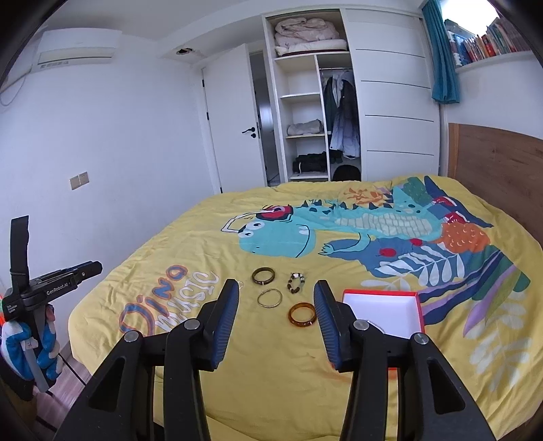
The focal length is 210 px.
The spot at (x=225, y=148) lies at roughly 227.8 centimeters from the camera.
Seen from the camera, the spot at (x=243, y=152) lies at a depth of 213.3 centimeters.
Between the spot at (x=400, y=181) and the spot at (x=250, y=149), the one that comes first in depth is the spot at (x=400, y=181).
